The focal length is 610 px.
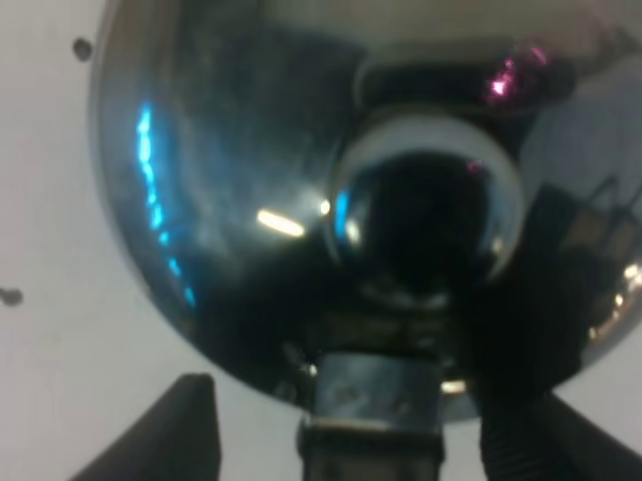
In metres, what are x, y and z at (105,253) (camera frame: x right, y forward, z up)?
(-0.063, 0.177, -0.003)

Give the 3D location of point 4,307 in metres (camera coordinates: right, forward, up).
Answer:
(-0.096, 0.186, -0.020)

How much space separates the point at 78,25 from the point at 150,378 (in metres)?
0.102

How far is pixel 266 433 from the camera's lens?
0.631ft

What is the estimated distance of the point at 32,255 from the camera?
180 millimetres

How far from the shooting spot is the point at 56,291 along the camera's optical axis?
7.19 inches

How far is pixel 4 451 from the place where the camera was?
0.198 metres

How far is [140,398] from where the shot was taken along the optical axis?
0.620 ft

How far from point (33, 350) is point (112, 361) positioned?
2.5 centimetres

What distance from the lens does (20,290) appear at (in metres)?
0.184

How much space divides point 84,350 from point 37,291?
0.074 feet

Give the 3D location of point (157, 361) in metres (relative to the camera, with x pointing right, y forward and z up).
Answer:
(-0.050, 0.186, -0.036)

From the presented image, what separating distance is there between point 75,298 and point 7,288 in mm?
21

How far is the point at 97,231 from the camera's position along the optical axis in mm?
175

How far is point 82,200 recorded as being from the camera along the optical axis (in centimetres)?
17.3

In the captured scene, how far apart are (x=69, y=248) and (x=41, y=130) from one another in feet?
0.111

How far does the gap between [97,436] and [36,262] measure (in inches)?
2.30

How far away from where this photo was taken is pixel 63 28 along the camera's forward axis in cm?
15.8
